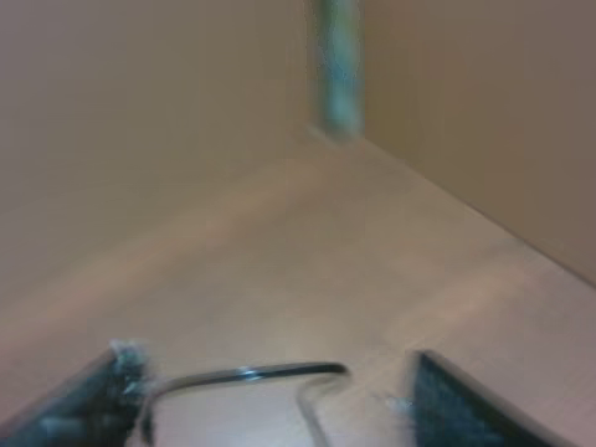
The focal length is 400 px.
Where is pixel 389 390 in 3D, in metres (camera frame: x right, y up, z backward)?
(0.105, -0.193, -0.471)

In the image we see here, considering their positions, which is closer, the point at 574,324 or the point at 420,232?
the point at 574,324

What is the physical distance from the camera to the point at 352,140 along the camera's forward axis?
2.576 ft

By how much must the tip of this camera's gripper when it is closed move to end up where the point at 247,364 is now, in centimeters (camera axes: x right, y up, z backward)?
(-6.1, -14.5, -41.7)

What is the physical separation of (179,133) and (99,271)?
255 millimetres

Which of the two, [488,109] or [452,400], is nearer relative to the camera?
[452,400]

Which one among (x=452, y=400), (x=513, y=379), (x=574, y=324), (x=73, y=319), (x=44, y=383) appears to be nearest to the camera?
(x=452, y=400)

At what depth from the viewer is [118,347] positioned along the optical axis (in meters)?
0.551

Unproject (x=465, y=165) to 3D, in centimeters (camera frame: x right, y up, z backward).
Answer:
(24.8, 8.6, -60.9)

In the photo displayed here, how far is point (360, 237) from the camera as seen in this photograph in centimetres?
62.5

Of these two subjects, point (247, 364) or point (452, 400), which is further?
point (247, 364)

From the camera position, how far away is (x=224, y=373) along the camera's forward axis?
0.508m

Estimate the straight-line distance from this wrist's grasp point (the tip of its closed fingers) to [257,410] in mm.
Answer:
424

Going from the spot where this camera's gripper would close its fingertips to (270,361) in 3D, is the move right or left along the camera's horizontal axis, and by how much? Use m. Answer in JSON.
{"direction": "left", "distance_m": 0.032}

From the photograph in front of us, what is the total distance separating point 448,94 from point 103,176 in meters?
0.497

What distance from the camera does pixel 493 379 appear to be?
464mm

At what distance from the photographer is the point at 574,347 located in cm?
47.7

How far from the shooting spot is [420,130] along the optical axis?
65.4 cm

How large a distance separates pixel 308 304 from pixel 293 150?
304 mm

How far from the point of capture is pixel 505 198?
22.63 inches

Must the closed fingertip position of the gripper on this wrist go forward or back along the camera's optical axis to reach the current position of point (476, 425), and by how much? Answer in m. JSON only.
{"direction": "back", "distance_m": 0.025}

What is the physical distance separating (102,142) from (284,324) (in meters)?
0.345

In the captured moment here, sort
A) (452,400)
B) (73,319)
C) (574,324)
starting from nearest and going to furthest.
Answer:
1. (452,400)
2. (574,324)
3. (73,319)

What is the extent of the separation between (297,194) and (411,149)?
0.208 metres

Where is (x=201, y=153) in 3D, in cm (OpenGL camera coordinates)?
(-15.1, 11.0, -62.6)

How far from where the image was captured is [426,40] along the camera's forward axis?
558 millimetres

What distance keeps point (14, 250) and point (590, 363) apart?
73.1 centimetres
